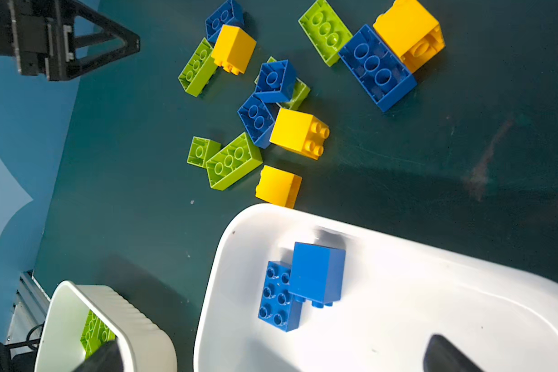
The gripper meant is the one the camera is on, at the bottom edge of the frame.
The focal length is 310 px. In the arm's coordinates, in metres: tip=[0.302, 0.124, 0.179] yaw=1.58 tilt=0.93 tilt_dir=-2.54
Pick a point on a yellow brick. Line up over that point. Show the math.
Yellow brick: pixel (408, 27)
Going straight down, the gripper lands at: (399, 305)
Gap right in the image ≈ 0.035 m
Gap up in the image ≈ 0.186 m
Image right, in the arm's axes = (cos(yaw), sin(yaw)) = (cos(1.58), sin(1.58)) = (-0.009, 1.000)
Image up, in the arm's axes = (-sin(yaw), cos(yaw)) = (-1.000, -0.009)
Move = gap right × image right + gap up × image up = 0.035 × (-0.009, 1.000) + 0.186 × (-1.000, -0.009) = (-0.186, 0.033) m
Target = tip + move = (0.302, 0.124) + (-0.186, 0.033) = (0.116, 0.157) m
Length of the move = √((-0.186)² + 0.033²) = 0.189 m
Lined up before the move (within 0.02 m)? 0.189 ≥ 0.02, so no
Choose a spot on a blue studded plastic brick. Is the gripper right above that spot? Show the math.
Blue studded plastic brick: pixel (380, 72)
Going straight down, the gripper lands at: (399, 305)
Gap right in the image ≈ 0.010 m (measured in the arm's xy plane; from this camera angle, the point appears left of the landing spot)
Gap up in the image ≈ 0.165 m
Image right, in the arm's axes = (cos(yaw), sin(yaw)) = (cos(1.58), sin(1.58)) = (-0.009, 1.000)
Image up, in the arm's axes = (-sin(yaw), cos(yaw)) = (-1.000, -0.009)
Move = gap right × image right + gap up × image up = 0.010 × (-0.009, 1.000) + 0.165 × (-1.000, -0.009) = (-0.165, 0.009) m
Target = tip + move = (0.302, 0.124) + (-0.165, 0.009) = (0.137, 0.133) m
Length of the move = √((-0.165)² + 0.009²) = 0.165 m
Lined up (within 0.02 m)? 0.165 ≥ 0.02, so no
